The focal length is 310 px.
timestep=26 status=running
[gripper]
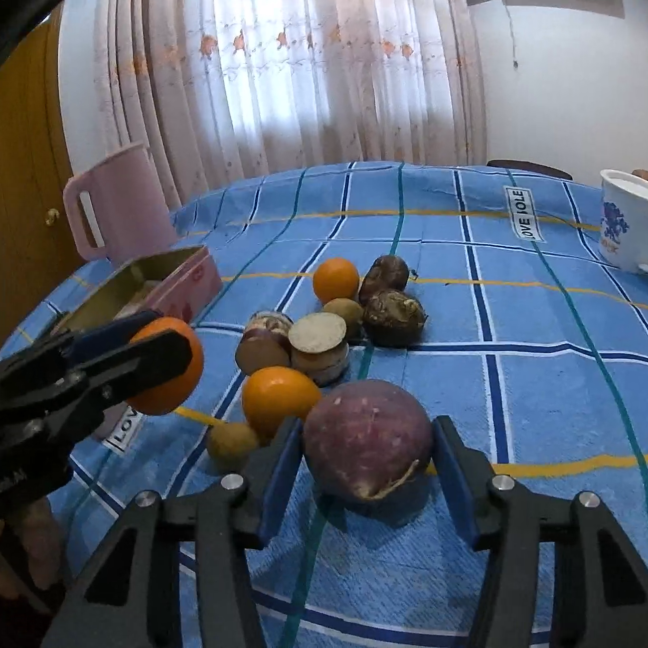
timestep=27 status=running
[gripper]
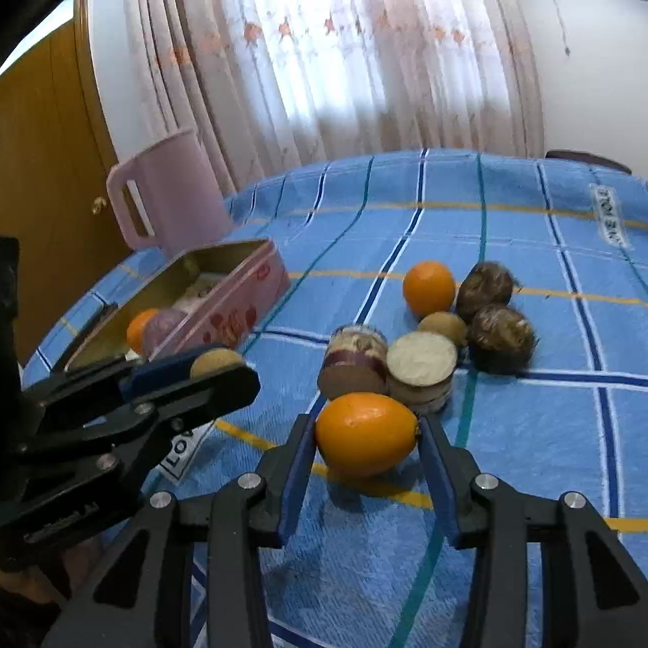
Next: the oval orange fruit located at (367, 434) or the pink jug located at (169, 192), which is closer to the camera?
the oval orange fruit

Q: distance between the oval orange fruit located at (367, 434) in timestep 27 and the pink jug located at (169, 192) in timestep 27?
49.5cm

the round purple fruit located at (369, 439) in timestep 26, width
4.7cm

